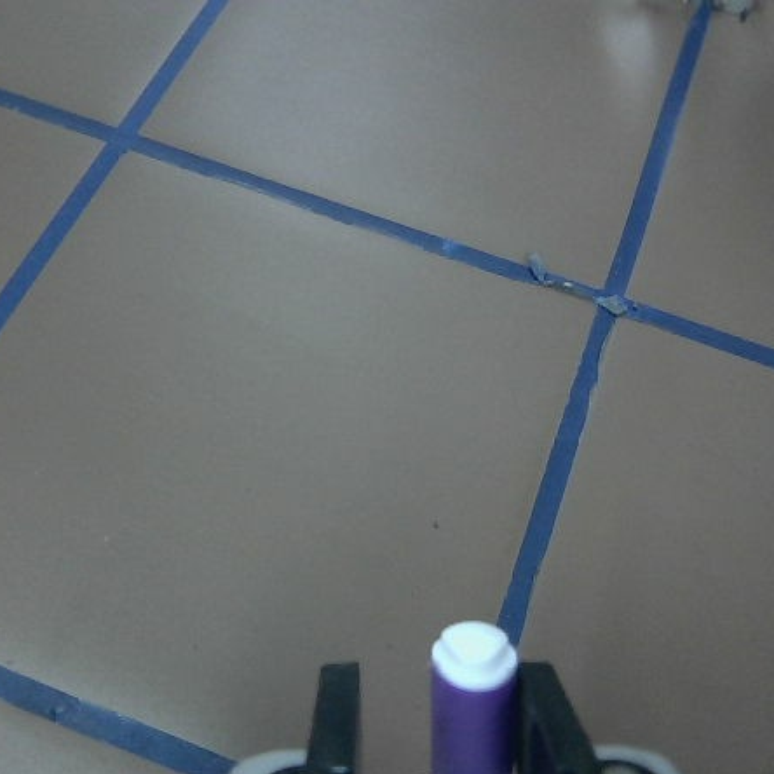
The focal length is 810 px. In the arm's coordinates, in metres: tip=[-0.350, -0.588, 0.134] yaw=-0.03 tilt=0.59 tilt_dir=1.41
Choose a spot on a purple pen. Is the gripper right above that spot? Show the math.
Purple pen: at (473, 743)
Spot straight below the gripper: (437, 711)
Error right in the picture ≈ 0.005 m
Error up in the picture ≈ -0.007 m
Picture right, in the arm's axes = (cos(yaw), sin(yaw)) = (cos(-0.03), sin(-0.03)) = (1.000, -0.030)
Picture up, in the arm's axes = (-sin(yaw), cos(yaw)) = (0.030, 1.000)
Move = error right × picture right + error up × picture up = 0.005 × (1.000, -0.030) + (-0.007) × (0.030, 1.000) = (0.005, -0.007) m
New position = tip + move = (-0.350, -0.588) + (0.005, -0.007) = (-0.345, -0.595) m
Distance to move = √(0.005² + (-0.007)²) = 0.009 m
Lined up (within 0.02 m)? 0.009 < 0.02, so yes
